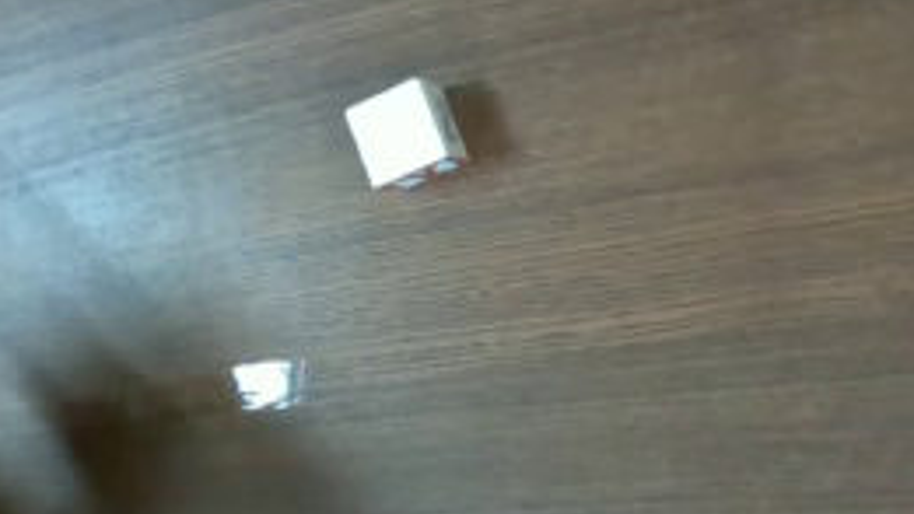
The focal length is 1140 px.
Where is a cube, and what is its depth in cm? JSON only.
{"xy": [404, 124], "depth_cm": 40.3}
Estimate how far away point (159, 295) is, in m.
0.472
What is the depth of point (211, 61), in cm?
45.7
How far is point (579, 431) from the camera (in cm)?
41.9
